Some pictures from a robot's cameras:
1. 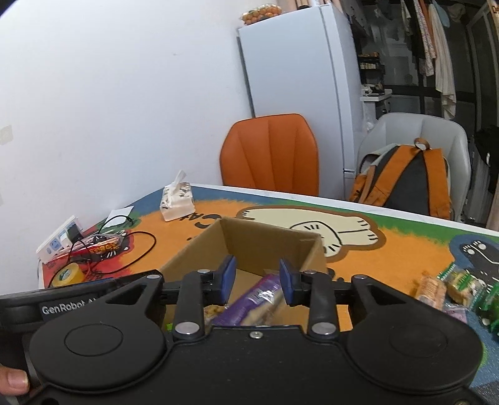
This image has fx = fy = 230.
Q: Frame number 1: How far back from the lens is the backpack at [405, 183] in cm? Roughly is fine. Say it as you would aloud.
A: sixty-two centimetres
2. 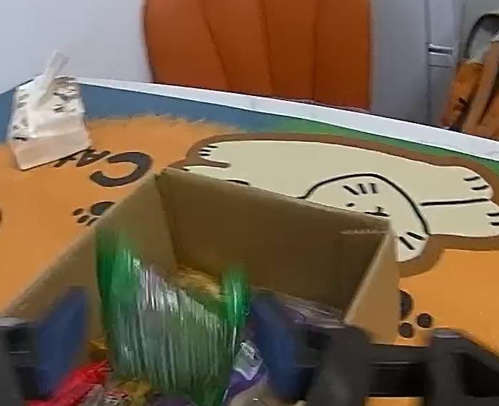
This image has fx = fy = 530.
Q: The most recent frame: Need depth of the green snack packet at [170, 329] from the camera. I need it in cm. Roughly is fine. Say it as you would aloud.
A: thirteen centimetres
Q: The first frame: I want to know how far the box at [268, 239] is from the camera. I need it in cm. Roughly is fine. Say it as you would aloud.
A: thirty centimetres
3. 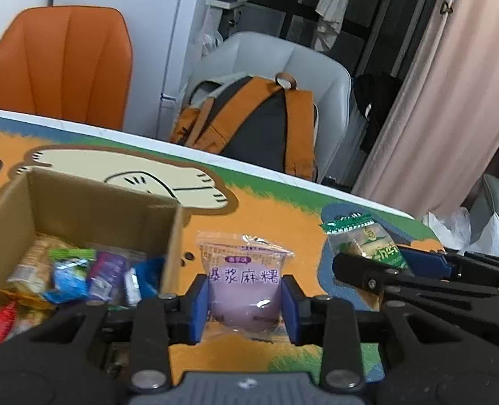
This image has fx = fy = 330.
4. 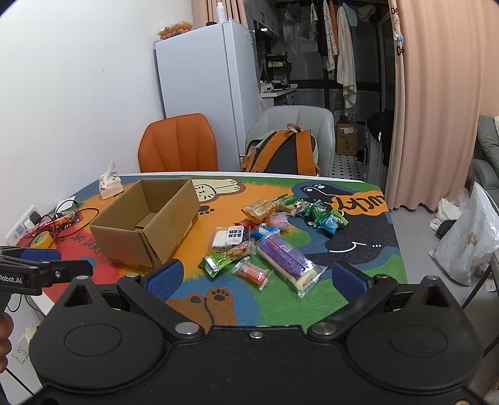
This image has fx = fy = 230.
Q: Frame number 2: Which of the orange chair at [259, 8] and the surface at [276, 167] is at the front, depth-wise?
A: the surface at [276, 167]
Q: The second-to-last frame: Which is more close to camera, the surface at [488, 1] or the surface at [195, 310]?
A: the surface at [195, 310]
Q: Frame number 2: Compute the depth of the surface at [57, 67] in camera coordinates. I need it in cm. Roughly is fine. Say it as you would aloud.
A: fifty-six centimetres
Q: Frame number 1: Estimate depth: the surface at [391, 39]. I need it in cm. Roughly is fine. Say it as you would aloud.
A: two hundred nine centimetres
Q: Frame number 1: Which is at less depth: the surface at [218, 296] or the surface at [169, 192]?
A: the surface at [218, 296]
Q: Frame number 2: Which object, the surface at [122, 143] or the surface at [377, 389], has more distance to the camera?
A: the surface at [122, 143]
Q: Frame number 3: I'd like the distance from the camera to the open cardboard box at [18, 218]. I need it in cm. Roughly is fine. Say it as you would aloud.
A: twenty-five centimetres
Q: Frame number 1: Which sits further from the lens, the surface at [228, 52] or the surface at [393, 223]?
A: the surface at [228, 52]
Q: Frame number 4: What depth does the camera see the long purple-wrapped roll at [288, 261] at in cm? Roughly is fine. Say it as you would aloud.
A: thirty-five centimetres
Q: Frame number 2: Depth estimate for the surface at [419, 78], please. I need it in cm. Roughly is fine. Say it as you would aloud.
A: one hundred eleven centimetres
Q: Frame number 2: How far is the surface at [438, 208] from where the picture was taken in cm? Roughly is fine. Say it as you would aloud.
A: forty-two centimetres
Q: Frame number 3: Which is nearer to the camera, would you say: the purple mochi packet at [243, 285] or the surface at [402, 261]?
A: the purple mochi packet at [243, 285]
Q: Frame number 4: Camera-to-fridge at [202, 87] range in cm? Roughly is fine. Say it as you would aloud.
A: one hundred twenty-one centimetres
